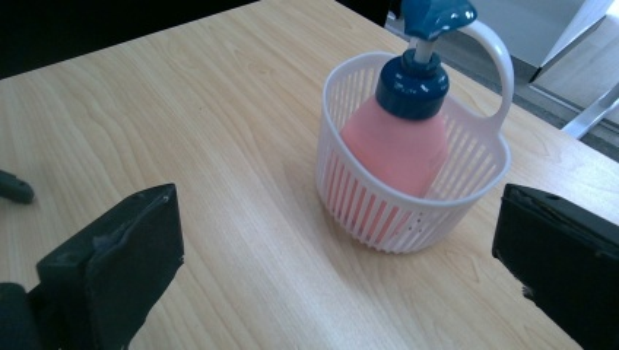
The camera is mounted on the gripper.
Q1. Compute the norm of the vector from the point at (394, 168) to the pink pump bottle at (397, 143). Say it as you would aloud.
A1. fifteen millimetres

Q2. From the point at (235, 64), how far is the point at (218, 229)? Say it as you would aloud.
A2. two hundred thirty-one millimetres

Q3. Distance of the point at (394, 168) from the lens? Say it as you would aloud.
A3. one hundred eighty-six millimetres

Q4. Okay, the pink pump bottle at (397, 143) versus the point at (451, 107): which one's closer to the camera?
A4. the pink pump bottle at (397, 143)

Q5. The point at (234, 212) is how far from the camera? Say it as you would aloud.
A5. two hundred sixty-six millimetres

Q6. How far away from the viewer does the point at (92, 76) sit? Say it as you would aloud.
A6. three hundred seventy-six millimetres

